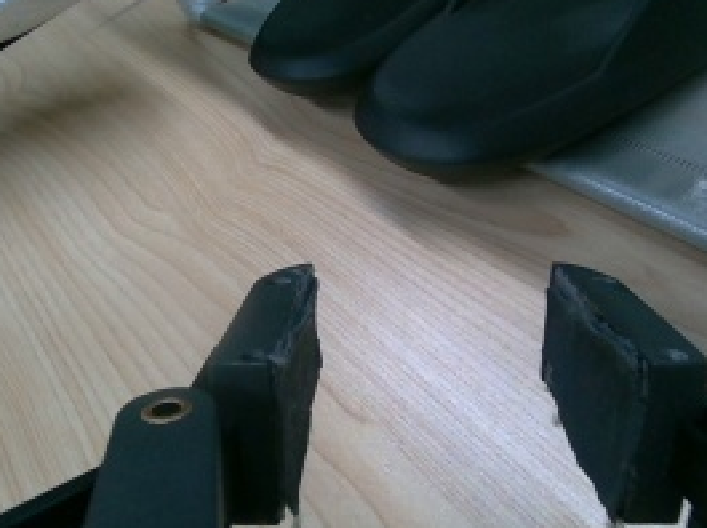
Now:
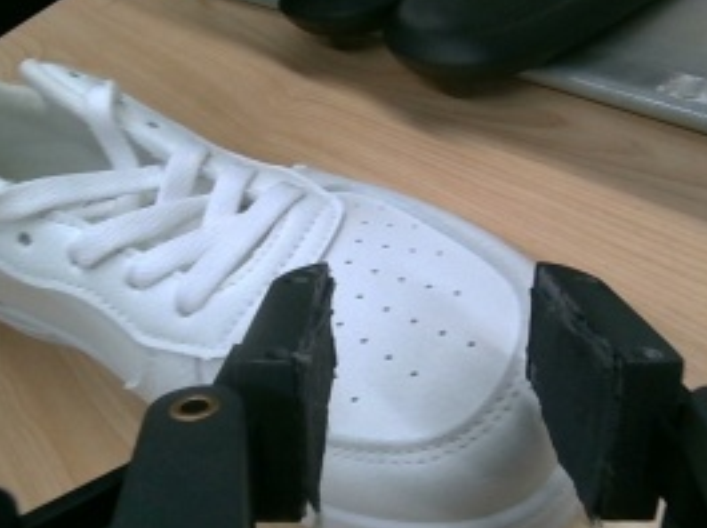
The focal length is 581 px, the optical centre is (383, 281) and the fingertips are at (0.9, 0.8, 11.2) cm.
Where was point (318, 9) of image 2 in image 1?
[287, 67]
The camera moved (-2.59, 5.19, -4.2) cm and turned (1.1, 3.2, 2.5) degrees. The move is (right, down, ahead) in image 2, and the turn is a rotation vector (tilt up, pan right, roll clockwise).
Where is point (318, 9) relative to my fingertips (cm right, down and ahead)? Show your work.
Match in image 1: (287, 67)
Lens distortion: small
With the camera's turn undone = (287, 67) rotated by (-1.1, -3.2, -2.5) degrees = (245, 82)
Disparity in x = 245 - 318 = -73 px
Pixels from centre = 245 - 383 = -138 px
Depth = (focal length * move right - pixels from centre * move ahead) / disparity = (581 * (-2.59) - (-138) * (-4.2)) / (-73) = (-1504.79 - 579.6) / (-73) = -2084.39 / (-73) = 28.6 cm
Right of the camera = (x - centre x) * depth / focal length = (318 - 383) * 28.6 / 581 = -3.2 cm
Down from the camera = (y - centre y) * depth / focal length = (9 - 281) * 28.6 / 581 = -13.4 cm
Offset = (right, down, depth) - fingertips = (-3.2, -13.4, 28.6) - (0.9, 0.8, 11.2) = (-4.1, -14.2, 17.4) cm
Would the fingertips close on that exact spot? no
